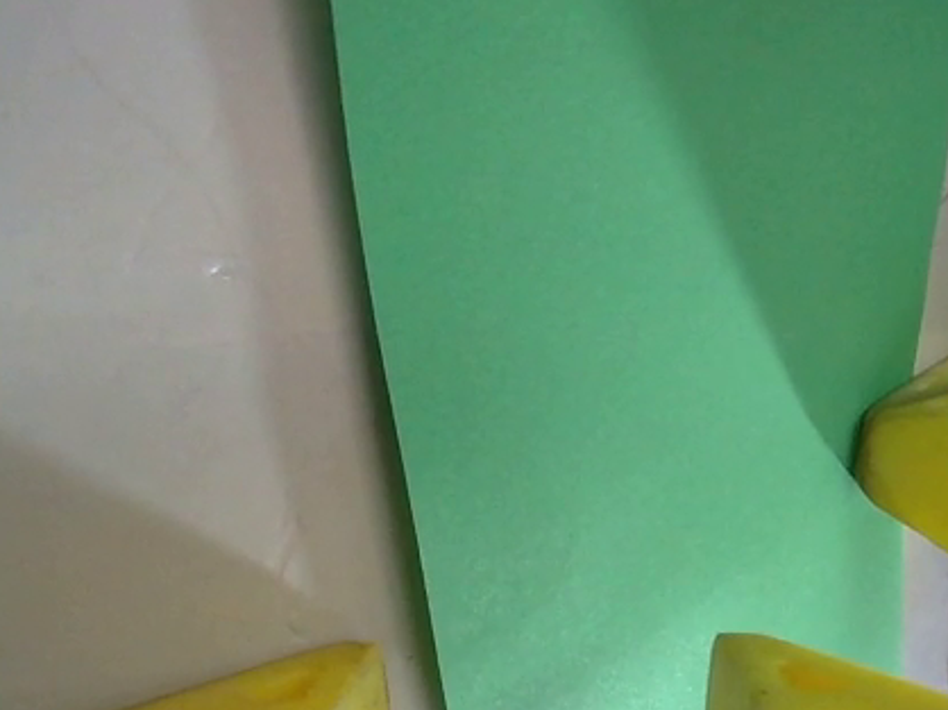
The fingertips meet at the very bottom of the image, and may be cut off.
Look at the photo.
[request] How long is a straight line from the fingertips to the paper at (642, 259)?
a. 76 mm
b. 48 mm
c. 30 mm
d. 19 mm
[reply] b. 48 mm
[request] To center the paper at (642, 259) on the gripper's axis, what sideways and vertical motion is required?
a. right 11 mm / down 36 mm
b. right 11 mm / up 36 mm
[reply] b. right 11 mm / up 36 mm
